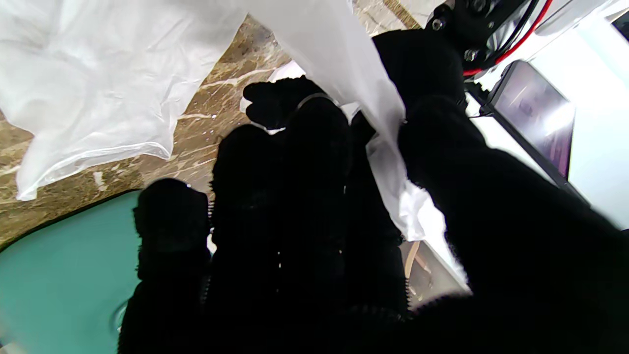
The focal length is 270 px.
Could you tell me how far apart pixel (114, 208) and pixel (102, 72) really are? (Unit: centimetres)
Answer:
16.2 centimetres
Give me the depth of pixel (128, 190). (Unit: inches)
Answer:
11.0 inches
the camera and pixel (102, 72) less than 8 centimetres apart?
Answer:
no
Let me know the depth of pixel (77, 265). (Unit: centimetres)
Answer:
20.8 centimetres
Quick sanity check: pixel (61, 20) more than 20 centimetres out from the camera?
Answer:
no
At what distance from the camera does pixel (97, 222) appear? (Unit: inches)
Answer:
9.3 inches
